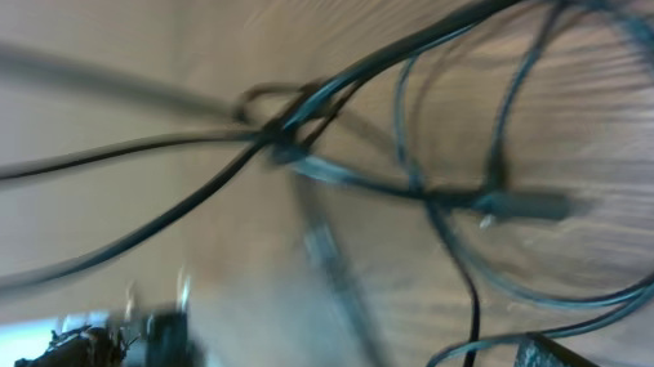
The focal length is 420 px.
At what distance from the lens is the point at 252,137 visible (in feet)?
1.86

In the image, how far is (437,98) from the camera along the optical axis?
297mm

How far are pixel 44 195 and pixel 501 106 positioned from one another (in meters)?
0.77

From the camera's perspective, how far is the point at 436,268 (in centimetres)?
30.0

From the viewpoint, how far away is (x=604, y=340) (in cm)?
20.9

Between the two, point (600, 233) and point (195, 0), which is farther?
point (195, 0)

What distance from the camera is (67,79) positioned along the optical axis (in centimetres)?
74.1

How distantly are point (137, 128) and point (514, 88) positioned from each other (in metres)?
0.73

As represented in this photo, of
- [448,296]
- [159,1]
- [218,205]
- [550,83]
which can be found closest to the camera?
[550,83]

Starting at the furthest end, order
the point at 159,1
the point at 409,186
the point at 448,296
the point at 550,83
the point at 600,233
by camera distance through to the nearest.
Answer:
the point at 159,1
the point at 409,186
the point at 448,296
the point at 550,83
the point at 600,233

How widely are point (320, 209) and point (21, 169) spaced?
1.927 ft

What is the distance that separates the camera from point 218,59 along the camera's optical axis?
2.204 feet

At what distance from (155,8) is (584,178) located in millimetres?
832

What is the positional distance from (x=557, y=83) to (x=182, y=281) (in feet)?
2.64

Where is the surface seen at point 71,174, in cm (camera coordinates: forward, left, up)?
(74.6, 46.0, 1.6)

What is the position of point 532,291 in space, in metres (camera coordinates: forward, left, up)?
(0.241, -0.119, -0.063)

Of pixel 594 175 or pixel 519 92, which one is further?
pixel 519 92

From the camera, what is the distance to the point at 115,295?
789 mm

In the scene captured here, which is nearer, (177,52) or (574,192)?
(574,192)

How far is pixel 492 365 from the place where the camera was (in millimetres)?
263

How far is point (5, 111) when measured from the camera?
27.27 inches

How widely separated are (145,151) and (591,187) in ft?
2.55

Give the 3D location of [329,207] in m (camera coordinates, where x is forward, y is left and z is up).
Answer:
(0.415, -0.003, -0.025)
